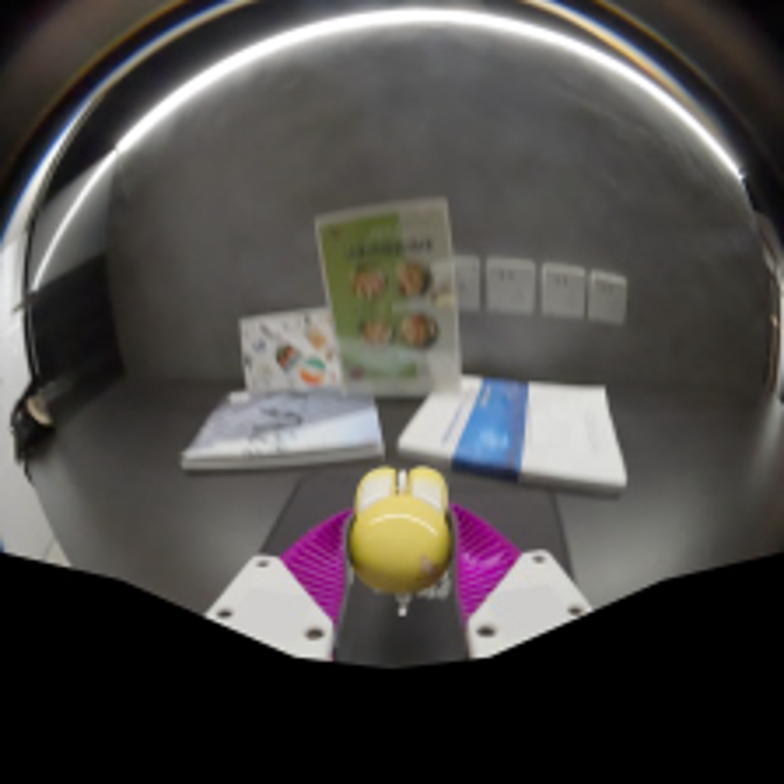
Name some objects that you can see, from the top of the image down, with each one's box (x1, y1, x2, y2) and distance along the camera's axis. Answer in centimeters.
white wall socket: [486, 256, 536, 315]; 48.6 cm
white wall socket: [455, 256, 483, 312]; 48.9 cm
white wall socket: [542, 262, 584, 318]; 46.7 cm
white wall socket: [588, 270, 626, 326]; 45.6 cm
white book with blue band: [399, 374, 626, 490]; 39.4 cm
black mat: [262, 469, 570, 668]; 18.1 cm

